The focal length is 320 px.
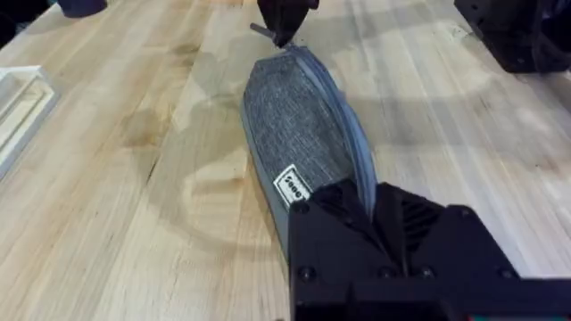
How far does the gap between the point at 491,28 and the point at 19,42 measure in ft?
2.259

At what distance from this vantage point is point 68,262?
249 millimetres

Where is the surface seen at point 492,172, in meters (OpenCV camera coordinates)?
(0.181, 0.008, 0.281)

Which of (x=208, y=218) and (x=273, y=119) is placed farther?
(x=208, y=218)

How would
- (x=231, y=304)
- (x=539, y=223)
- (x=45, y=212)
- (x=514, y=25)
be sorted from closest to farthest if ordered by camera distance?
(x=231, y=304)
(x=539, y=223)
(x=45, y=212)
(x=514, y=25)

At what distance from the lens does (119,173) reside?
1.009ft

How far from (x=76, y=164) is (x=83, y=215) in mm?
69

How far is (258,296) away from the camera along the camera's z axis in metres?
0.222

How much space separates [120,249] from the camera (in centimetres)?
25.3

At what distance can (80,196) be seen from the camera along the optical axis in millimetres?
292

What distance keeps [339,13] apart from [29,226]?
0.474 m

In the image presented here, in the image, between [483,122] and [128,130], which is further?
[128,130]

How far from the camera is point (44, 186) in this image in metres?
0.302

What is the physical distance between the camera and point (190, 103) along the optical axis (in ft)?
1.226

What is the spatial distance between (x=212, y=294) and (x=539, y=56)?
427 mm

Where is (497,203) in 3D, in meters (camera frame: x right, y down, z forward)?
(0.172, 0.032, 0.260)

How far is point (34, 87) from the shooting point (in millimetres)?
379

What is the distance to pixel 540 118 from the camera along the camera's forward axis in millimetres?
322

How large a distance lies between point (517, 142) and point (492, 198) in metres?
0.079

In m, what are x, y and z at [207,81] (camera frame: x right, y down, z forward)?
(-0.093, -0.101, 0.401)

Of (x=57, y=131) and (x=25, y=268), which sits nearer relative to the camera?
(x=25, y=268)

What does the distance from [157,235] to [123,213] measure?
1.65 inches

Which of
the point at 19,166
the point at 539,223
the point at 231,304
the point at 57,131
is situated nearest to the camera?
the point at 231,304
